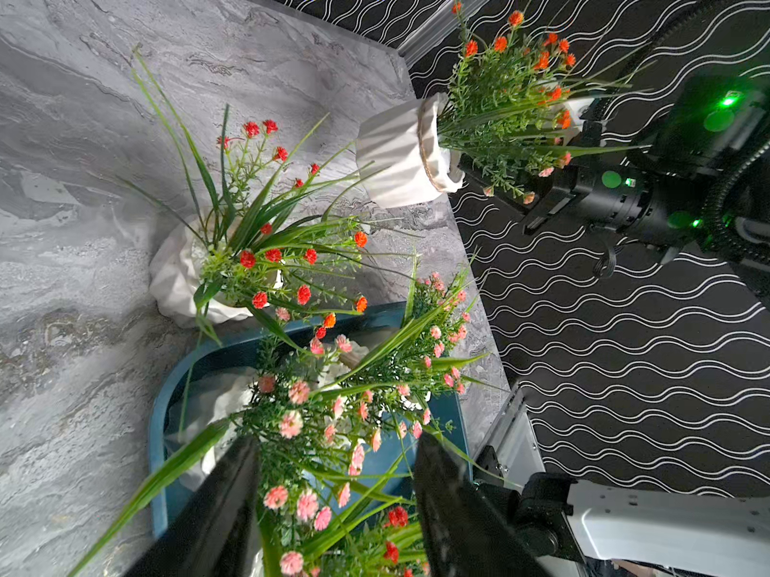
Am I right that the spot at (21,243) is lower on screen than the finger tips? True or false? False.
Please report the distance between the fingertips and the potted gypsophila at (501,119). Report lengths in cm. 28.4 cm away.
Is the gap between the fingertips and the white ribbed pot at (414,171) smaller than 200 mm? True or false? false
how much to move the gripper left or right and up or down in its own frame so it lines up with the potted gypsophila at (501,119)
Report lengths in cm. Shift 13.7 cm to the right and 7.5 cm up.
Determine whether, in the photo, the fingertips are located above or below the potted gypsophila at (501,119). In the photo, the fingertips are below the potted gypsophila at (501,119).
